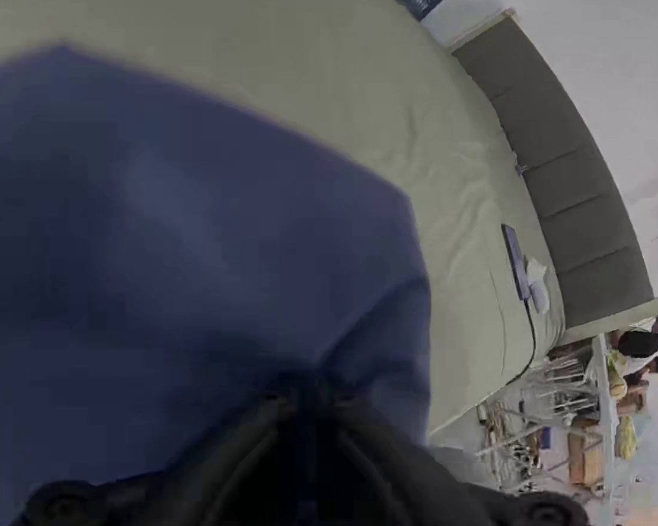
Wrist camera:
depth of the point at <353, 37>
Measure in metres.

Estimated at 0.406 m.

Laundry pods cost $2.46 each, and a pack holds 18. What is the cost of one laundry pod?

$2.46

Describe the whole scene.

A large piece of dark blue fabric is held close to the camera, with dark gripper parts at the bottom edge. Behind it is a bed with a pale greenish sheet and a padded gray headboard. At the lower right, a cluttered rack or shelf holds assorted items near a pale wall.

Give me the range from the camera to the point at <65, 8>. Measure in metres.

Roughly 0.121 m.

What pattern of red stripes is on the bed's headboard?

None; it's plain gray.

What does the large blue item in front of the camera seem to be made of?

It seems to be made of fabric.

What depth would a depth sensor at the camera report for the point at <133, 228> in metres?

Estimated at 0.137 m.

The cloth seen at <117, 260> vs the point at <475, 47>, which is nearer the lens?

Closer: the cloth seen at <117, 260>

